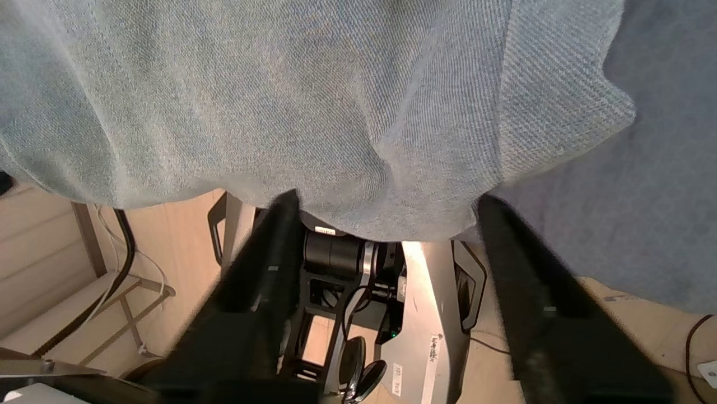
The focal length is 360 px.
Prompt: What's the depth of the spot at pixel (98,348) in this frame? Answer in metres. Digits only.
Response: 1.43

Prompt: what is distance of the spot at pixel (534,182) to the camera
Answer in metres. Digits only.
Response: 0.19

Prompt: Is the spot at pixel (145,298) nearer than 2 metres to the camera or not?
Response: Yes

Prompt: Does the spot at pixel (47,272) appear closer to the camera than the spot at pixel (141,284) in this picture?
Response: Yes

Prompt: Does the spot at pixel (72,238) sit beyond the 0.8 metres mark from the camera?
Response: Yes

